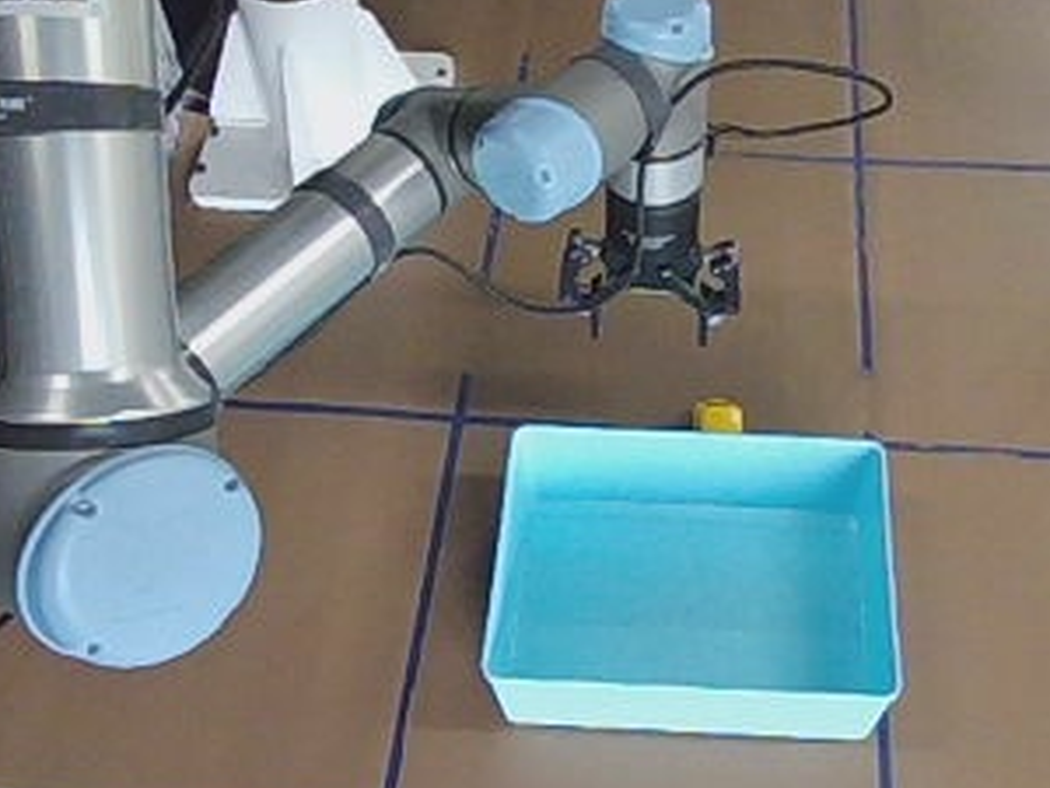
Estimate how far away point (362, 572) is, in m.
1.156
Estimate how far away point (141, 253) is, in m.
0.629
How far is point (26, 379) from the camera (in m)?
0.628
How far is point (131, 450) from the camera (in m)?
0.622
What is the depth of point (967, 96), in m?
1.531
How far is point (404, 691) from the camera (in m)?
1.090
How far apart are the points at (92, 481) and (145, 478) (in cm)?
2.4
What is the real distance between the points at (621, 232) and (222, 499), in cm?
45.0
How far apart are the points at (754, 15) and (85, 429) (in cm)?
121.4
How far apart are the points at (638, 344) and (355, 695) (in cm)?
45.1
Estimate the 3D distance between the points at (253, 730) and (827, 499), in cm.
54.0
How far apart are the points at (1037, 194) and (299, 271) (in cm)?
91.5
